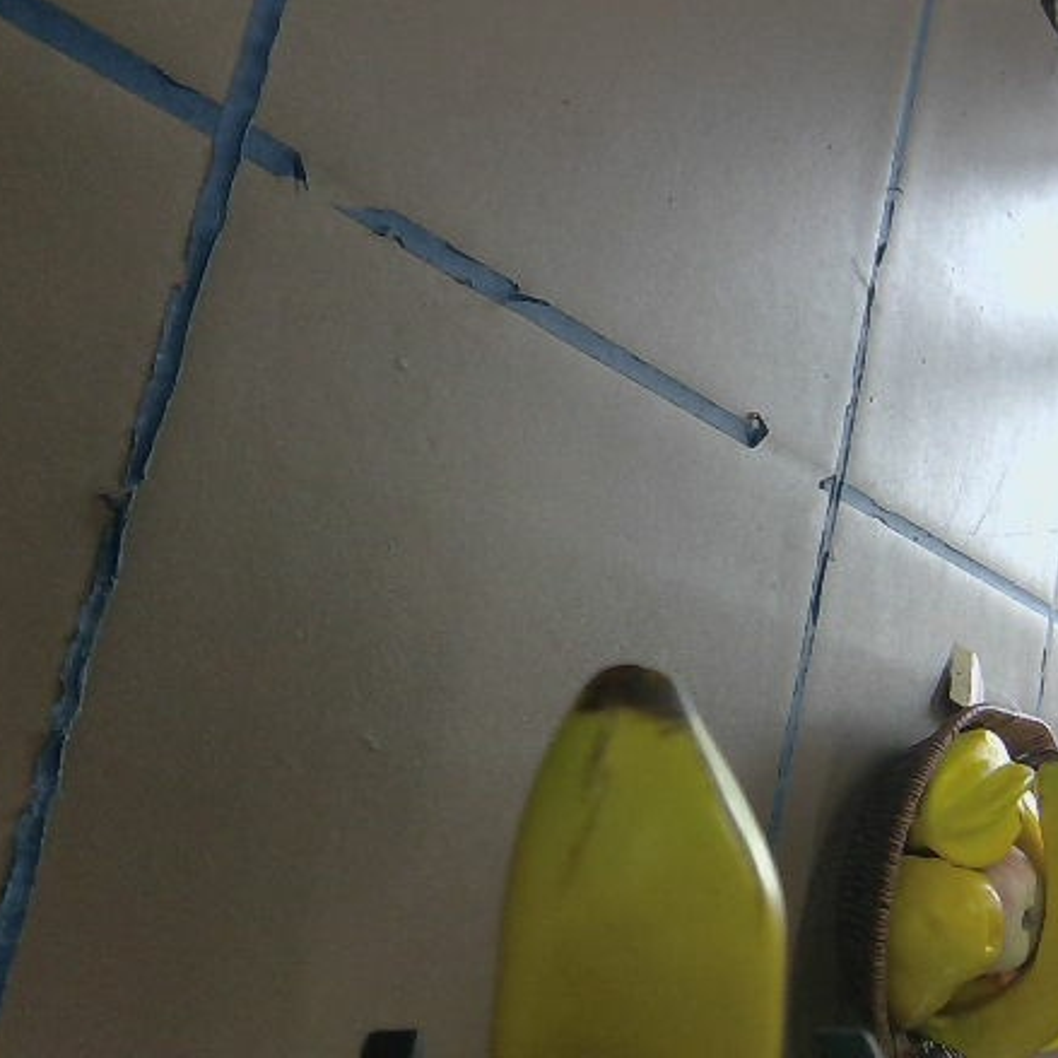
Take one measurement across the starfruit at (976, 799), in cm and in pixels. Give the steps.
True size ≈ 5.5 cm
Endpoints: (931, 781), (1019, 816)
Size in the image = √((1019 − 931)² + (816 − 781)²) = 95 px
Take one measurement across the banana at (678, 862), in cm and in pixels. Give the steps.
True size ≈ 3.4 cm
Endpoints: (512, 862), (770, 862)
Size in the image = 770 − 512 = 258 px
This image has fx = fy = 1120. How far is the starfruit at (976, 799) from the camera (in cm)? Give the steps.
Depth = focal length × true size ÷ size in the image = 1120 × 5.5 ÷ 95 = 64.8 cm
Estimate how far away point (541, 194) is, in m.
0.413
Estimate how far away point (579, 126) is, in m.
0.427
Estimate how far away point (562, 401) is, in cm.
42.9
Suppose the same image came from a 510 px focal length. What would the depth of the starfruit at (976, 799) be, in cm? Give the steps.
Depth = focal length × true size ÷ size in the image = 510 × 5.5 ÷ 95 = 29.5 cm
